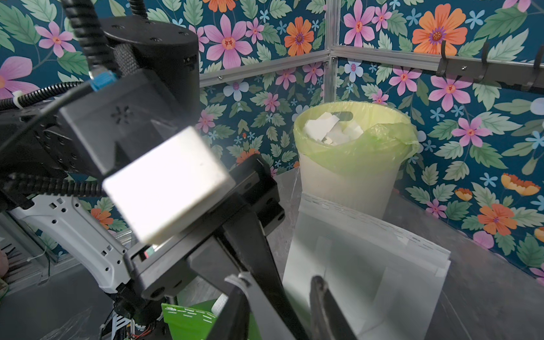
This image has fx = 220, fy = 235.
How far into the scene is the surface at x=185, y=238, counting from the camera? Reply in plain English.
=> The camera sees the surface at x=185, y=238 at a depth of 12.5 cm.
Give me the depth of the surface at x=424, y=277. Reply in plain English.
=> From the viewpoint of this photo, the surface at x=424, y=277 is 30.0 cm away.
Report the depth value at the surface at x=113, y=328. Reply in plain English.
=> The surface at x=113, y=328 has a depth from the camera of 46.7 cm.
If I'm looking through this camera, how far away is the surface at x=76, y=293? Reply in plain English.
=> The surface at x=76, y=293 has a depth from the camera of 56.2 cm.
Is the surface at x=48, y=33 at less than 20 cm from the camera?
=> Nope
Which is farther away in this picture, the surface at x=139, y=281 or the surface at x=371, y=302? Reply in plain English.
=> Looking at the surface at x=139, y=281 and the surface at x=371, y=302, the one further back is the surface at x=371, y=302.
